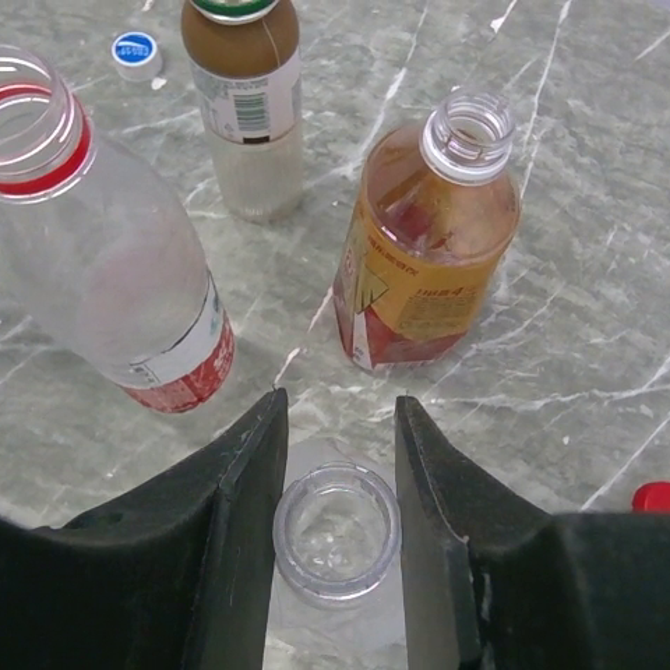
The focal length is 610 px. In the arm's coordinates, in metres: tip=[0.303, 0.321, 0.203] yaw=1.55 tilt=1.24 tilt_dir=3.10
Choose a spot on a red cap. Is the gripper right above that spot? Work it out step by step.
Red cap: pixel (655, 496)
Where the gripper would land: (340, 496)
Offset right in the picture ≈ 0.176 m
Offset up in the picture ≈ 0.001 m
Picture right, in the arm's axes = (cos(yaw), sin(yaw)) = (cos(1.55), sin(1.55)) = (0.021, 1.000)
Picture up, in the arm's axes = (-sin(yaw), cos(yaw)) = (-1.000, 0.021)
Move = offset right × picture right + offset up × picture up = 0.176 × (0.021, 1.000) + 0.001 × (-1.000, 0.021) = (0.003, 0.176) m
New position = tip + move = (0.303, 0.321) + (0.003, 0.176) = (0.306, 0.497) m
Distance to move = √(0.003² + 0.176²) = 0.176 m
Lined up (within 0.02 m)? 0.176 ≥ 0.02, so no
